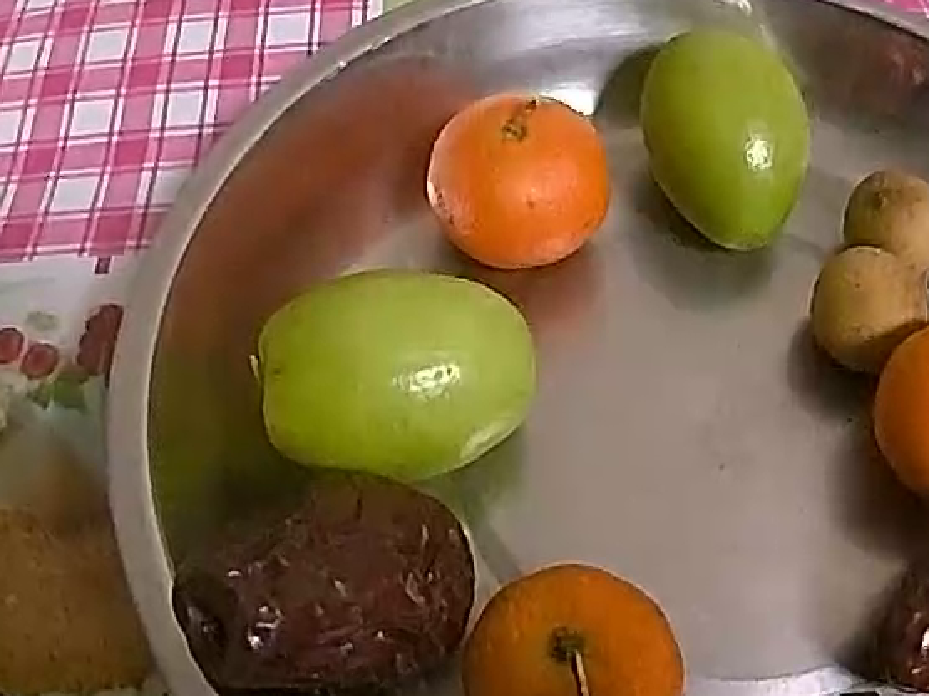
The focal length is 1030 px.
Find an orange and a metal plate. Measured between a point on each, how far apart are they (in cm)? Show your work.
Orange: at (516, 166), depth ≈ 20.4 cm
Metal plate: at (692, 454), depth ≈ 20.2 cm
Gap in the image plane ≈ 6.8 cm
Depth gap = 20.4 − 20.2 = 0.2 cm
Straight-line distance = √(gap in the image plane² + depth gap²) = √(6.8² + 0.2²) = 6.8 cm
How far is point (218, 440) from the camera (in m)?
0.188
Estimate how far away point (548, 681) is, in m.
0.154
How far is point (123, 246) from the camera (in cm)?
23.5
